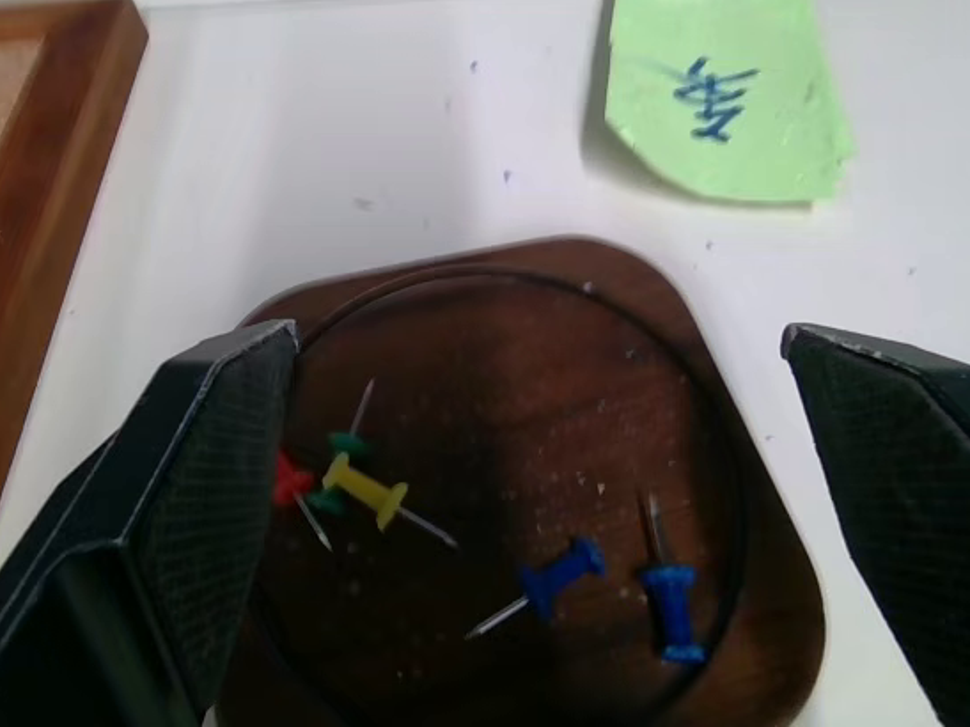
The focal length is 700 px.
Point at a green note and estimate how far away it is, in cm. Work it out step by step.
Pixel: (724, 101)
Endpoints: (609, 83), (832, 83)
Size in the image = 832 − 609 = 223 px
Physical size ≈ 7.1 cm
Distance from the camera = focal length × physical size ÷ size in the image = 700 × 7.1 ÷ 223 = 22.3 cm
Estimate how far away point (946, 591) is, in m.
0.068
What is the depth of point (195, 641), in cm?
6.6
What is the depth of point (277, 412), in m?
0.095
